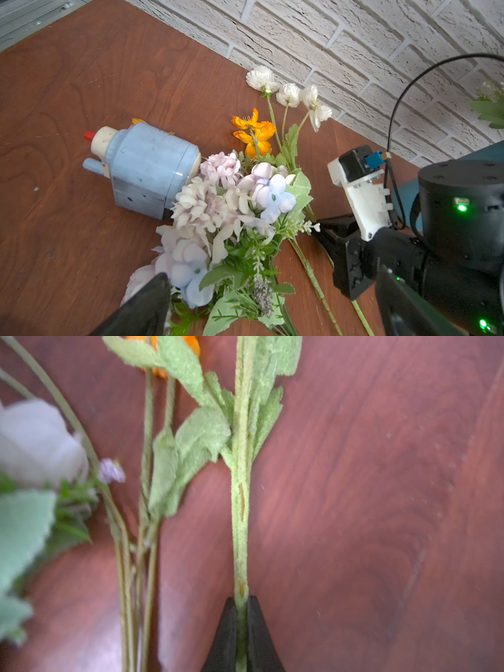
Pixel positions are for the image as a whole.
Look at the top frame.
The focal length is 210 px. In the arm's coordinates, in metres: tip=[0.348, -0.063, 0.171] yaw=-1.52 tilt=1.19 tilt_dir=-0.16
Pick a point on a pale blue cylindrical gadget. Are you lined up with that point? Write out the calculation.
Pale blue cylindrical gadget: at (149, 174)
Spot straight below the gripper: (200, 313)
Error right in the picture ≈ -0.073 m
Error up in the picture ≈ 0.084 m
Picture right, in the arm's axes = (cos(yaw), sin(yaw)) = (cos(-1.52), sin(-1.52)) = (0.051, -0.999)
Picture up, in the arm's axes = (-sin(yaw), cos(yaw)) = (0.999, 0.051)
Move = error right × picture right + error up × picture up = -0.073 × (0.051, -0.999) + 0.084 × (0.999, 0.051) = (0.080, 0.077) m
Target = tip + move = (0.348, -0.063) + (0.080, 0.077) = (0.428, 0.014) m
Length of the move = √(0.080² + 0.077²) = 0.111 m
Lined up (within 0.02 m)? 0.111 ≥ 0.02, so no
